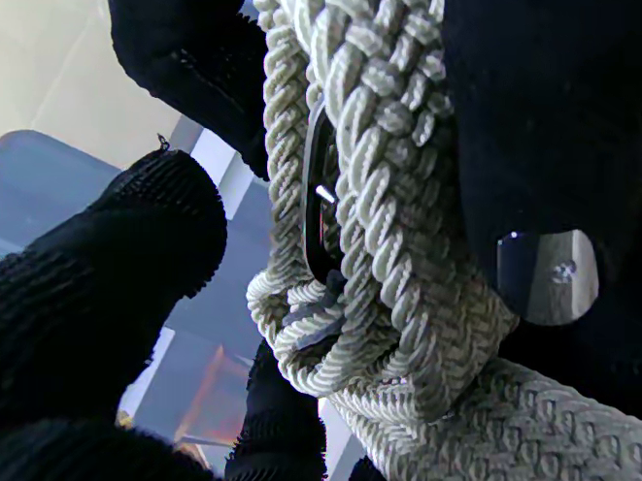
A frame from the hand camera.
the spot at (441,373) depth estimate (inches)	3.2
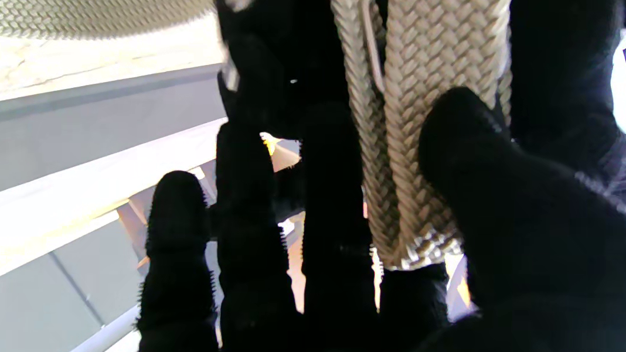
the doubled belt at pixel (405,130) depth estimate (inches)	3.4
